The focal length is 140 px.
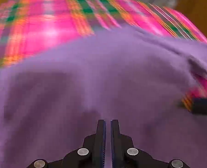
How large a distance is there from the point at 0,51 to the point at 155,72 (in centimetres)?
29.5

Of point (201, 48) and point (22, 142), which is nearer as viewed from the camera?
point (22, 142)

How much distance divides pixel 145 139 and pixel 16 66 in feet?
0.704

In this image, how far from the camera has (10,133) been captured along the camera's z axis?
135 mm

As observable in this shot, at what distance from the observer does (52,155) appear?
0.135 m

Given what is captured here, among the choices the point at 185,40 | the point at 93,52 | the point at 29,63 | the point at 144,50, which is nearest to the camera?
the point at 29,63

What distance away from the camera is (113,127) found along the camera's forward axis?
0.112 meters

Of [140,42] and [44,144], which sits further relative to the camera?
[140,42]

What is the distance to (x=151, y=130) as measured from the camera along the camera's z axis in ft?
0.570

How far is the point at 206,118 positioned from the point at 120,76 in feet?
0.588

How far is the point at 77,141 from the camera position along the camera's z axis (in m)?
0.152

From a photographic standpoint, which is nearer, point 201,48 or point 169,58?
point 169,58

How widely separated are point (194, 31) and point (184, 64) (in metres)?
0.328

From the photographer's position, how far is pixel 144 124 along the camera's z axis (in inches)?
6.97

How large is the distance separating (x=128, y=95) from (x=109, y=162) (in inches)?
3.81

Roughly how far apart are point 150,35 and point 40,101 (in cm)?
28.1

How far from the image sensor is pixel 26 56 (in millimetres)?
221

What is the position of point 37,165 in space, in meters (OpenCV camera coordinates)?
(-0.038, 0.046, 0.064)

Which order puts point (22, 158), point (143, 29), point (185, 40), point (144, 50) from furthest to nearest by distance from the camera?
point (185, 40) → point (143, 29) → point (144, 50) → point (22, 158)

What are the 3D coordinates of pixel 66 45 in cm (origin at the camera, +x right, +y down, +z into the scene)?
(-6.4, -6.8, 23.5)

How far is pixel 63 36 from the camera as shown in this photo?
0.885ft

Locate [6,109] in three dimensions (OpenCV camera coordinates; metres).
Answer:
(-0.128, 0.032, 0.153)

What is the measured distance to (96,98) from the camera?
0.627 ft
